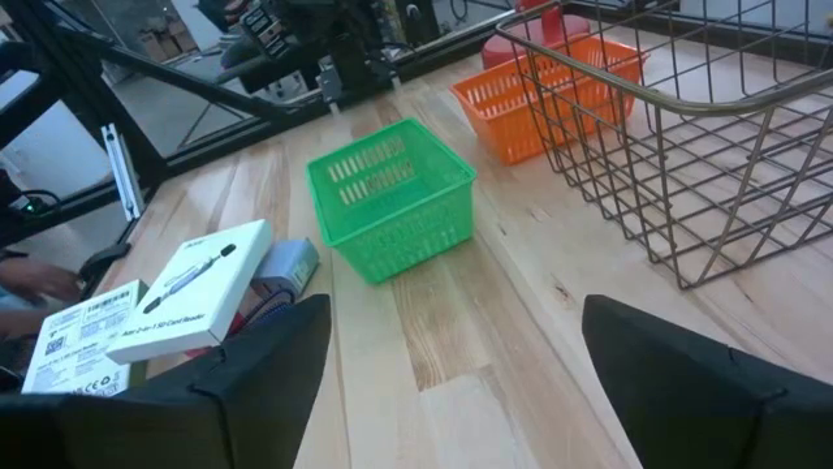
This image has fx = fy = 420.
(1) Does reaching the pale lavender block at (289, 266) mean moving the hand left or right? Tell me briefly.
Solution: Looks like left.
(2) Give me the depth of the pale lavender block at (289, 266). In mm, please. A rough figure will do. Tell me briefly.
Solution: Somewhere near 329mm.
